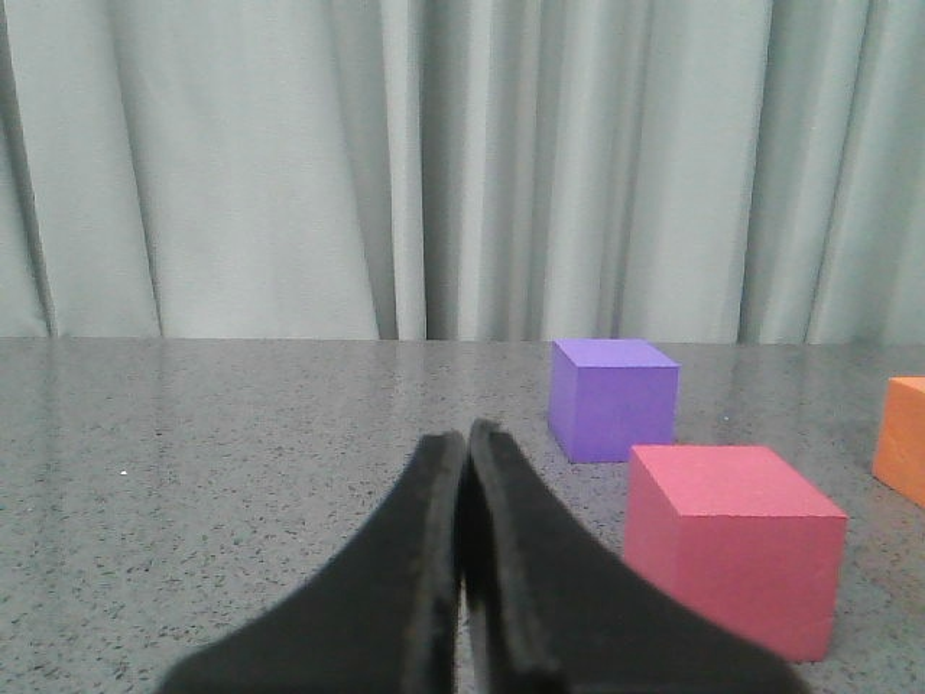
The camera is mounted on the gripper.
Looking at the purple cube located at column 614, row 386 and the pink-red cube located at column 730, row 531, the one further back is the purple cube.
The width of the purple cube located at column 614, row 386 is 8.0 centimeters.
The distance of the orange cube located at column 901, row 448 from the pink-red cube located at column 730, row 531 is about 21.0 centimeters.
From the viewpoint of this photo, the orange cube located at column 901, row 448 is 39.3 centimeters away.
